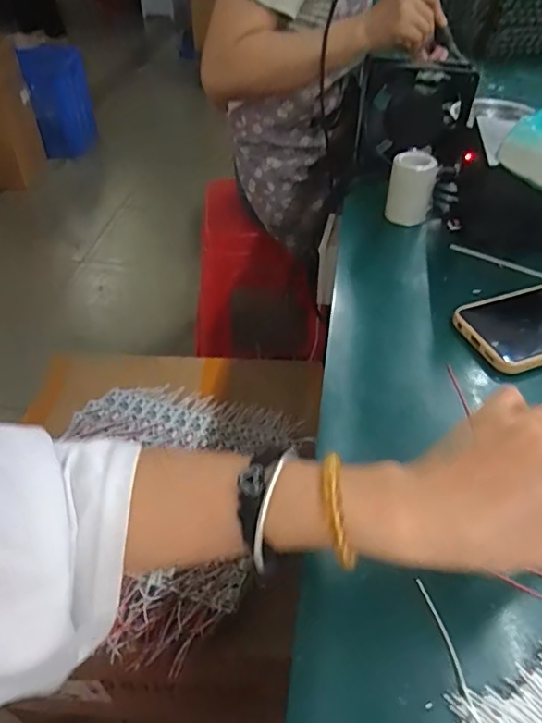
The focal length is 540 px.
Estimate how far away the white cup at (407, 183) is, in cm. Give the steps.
Opposite edges: (419, 149), (405, 227)
True span ≈ 8.3 cm
Span in pixels = √((419 - 405)² + (227 - 149)²) = 79 px
Depth = focal length × true span / span in pixels = 540 × 8.3 / 79 = 56.7 cm
